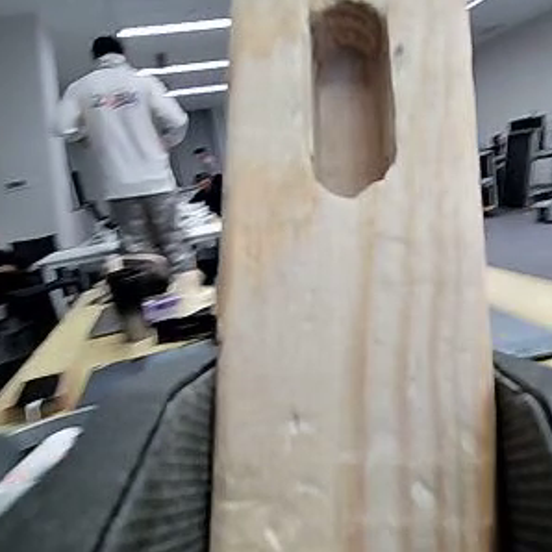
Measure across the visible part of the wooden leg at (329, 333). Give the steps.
Real span ≈ 3.8 cm
Edges: (221, 333), (488, 333)
Apparent span = 488 - 221 = 267 px
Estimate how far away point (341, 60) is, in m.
0.093
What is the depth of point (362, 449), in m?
0.076
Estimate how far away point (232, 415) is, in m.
0.077
